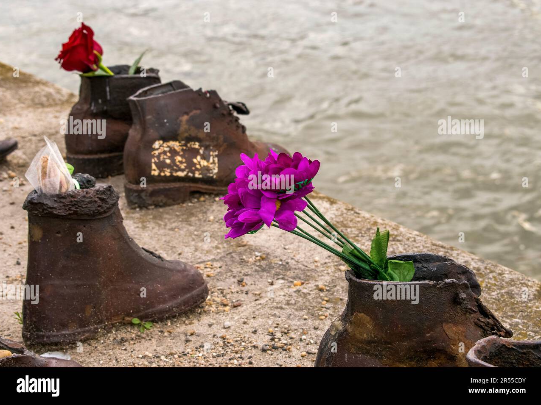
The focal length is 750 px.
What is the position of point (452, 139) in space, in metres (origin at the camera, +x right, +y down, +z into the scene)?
(1.63, -0.57, 6.68)

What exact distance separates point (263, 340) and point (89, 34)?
2.02 meters

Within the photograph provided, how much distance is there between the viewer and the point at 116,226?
2.46m

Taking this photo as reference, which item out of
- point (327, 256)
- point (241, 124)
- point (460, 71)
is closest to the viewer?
point (327, 256)

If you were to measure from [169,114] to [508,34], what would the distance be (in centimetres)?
614

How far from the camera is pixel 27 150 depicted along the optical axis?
14.6ft

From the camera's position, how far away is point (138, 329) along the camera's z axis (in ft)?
8.42

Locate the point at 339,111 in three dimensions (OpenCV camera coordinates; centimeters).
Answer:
(67, -89, 727)

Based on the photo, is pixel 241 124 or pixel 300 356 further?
pixel 241 124

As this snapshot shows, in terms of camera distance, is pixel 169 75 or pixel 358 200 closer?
pixel 358 200

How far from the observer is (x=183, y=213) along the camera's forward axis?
3623 millimetres

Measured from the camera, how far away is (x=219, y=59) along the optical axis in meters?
8.38

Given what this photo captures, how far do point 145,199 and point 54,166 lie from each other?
4.35 ft

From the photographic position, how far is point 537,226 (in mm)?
5444

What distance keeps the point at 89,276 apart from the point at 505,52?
22.1ft

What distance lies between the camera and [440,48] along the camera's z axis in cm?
835

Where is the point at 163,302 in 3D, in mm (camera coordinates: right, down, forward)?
(-373, 350, 2604)

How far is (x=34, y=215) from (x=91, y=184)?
24cm

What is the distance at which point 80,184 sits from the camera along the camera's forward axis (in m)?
2.49

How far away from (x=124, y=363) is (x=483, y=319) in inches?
45.7

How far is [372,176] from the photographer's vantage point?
618 centimetres

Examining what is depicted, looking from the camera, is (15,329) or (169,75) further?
(169,75)

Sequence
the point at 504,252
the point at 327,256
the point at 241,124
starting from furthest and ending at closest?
the point at 504,252, the point at 241,124, the point at 327,256
